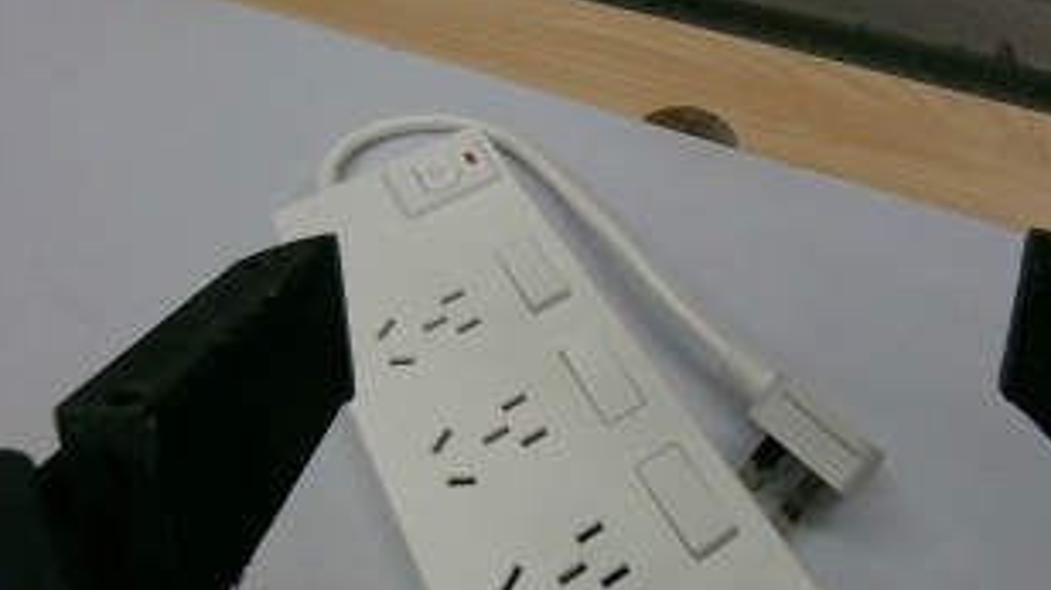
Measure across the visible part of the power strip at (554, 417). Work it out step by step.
Actual span ≈ 8.3 cm
Edges: (404, 528), (644, 352)
Apparent span = √((644 − 404)² + (528 − 352)²) = 298 px
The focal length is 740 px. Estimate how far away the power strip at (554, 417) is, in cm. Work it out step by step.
Distance = focal length × actual span / apparent span = 740 × 8.3 / 298 = 20.6 cm
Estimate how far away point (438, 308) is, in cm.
24.1
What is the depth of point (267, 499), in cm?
7.4
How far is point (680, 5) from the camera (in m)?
1.441
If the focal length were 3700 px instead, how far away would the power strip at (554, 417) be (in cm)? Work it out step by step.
Distance = focal length × actual span / apparent span = 3700 × 8.3 / 298 = 103.1 cm
